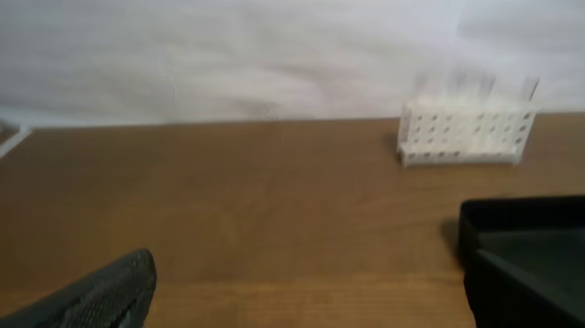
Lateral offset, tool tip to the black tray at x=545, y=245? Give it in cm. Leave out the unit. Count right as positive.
24.0

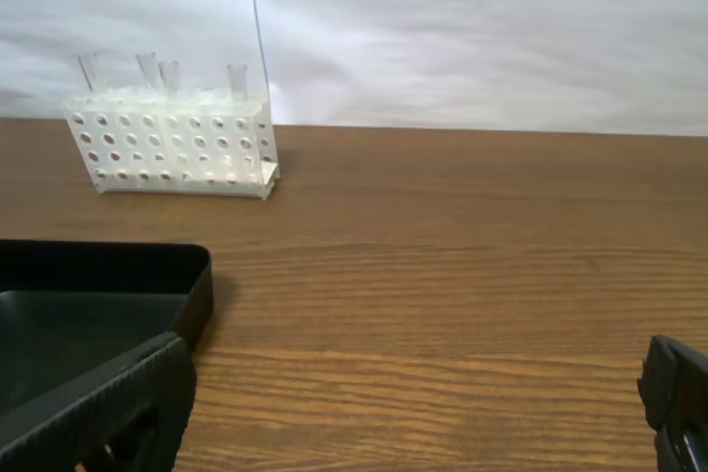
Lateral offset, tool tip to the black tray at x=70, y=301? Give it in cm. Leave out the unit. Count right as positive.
-25.9

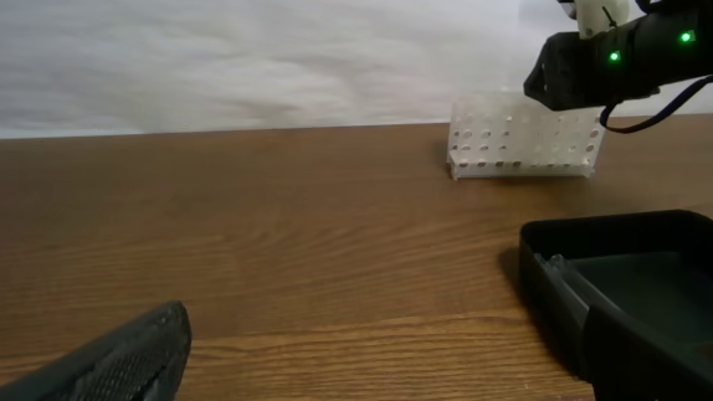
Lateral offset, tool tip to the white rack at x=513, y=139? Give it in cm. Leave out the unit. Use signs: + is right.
13.1

